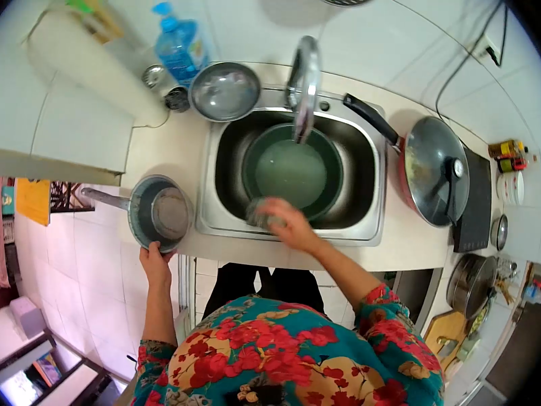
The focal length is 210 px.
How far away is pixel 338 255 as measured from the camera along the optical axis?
0.380m

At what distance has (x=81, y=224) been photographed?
3.504 feet

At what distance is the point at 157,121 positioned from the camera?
47.7 centimetres

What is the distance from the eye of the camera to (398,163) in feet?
1.564

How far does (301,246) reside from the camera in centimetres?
40.0

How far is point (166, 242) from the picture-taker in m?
0.437

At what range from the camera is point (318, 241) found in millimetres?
398

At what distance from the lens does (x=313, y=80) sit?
20.0 centimetres

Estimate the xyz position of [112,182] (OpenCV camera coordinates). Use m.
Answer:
(-0.432, -0.059, 0.449)

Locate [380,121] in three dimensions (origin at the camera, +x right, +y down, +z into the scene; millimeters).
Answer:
(250, -183, 396)

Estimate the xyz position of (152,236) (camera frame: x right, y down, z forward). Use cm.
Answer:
(-28.9, 8.2, 44.8)

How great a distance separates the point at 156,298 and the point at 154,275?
0.048 m

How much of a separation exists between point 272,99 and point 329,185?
296mm

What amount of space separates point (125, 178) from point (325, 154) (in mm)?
581

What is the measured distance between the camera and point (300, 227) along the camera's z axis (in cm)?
40.0
